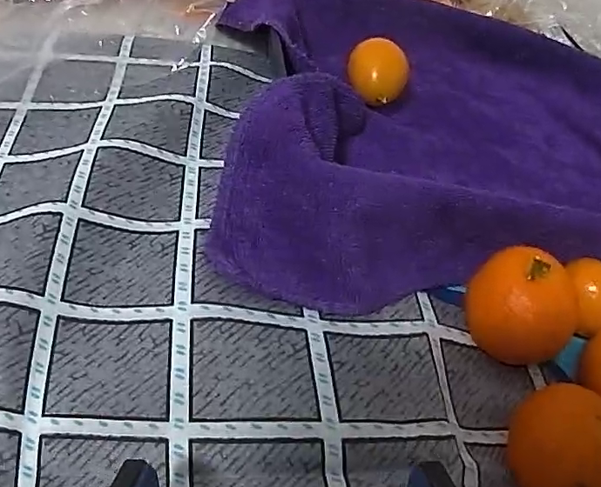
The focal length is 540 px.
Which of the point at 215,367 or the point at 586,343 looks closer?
the point at 215,367

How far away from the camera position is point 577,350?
186 millimetres

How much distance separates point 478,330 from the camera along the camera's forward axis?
0.173 metres

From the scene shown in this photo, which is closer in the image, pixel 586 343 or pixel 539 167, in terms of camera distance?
pixel 586 343

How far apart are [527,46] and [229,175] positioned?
27.4cm

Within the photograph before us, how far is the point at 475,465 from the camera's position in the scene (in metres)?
0.145

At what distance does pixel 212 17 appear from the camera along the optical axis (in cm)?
31.5

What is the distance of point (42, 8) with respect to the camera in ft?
0.834

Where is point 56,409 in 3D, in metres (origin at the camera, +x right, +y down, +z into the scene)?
(-0.069, 0.044, 0.133)

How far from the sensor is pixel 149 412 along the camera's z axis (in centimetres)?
13.8

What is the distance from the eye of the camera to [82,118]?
22.3 cm

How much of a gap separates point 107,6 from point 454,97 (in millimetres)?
206

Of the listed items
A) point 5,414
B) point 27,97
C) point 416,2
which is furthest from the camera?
point 416,2

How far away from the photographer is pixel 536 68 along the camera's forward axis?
0.351 meters

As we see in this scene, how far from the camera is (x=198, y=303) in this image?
0.165m

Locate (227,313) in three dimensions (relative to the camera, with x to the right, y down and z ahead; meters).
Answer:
(-0.023, 0.022, 0.165)

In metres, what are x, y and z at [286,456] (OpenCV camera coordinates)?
(-0.004, 0.058, 0.137)

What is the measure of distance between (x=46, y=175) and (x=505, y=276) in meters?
0.173

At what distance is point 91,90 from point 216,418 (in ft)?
0.578

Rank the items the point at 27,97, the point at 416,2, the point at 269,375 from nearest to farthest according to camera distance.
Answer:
the point at 269,375 < the point at 27,97 < the point at 416,2

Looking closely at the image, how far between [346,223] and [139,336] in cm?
7.4

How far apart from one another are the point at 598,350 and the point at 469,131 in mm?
145

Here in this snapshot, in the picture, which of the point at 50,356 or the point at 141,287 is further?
the point at 141,287
